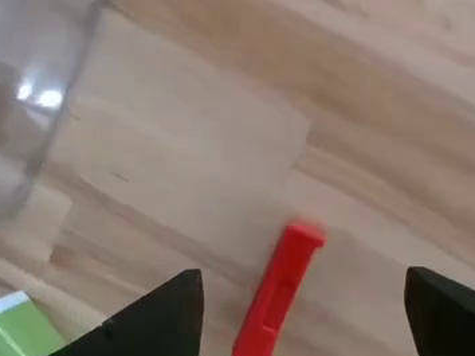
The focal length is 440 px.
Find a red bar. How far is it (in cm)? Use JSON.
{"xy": [277, 298], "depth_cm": 16.5}
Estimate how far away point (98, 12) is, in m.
0.200
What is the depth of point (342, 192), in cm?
19.4
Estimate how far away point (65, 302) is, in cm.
21.3
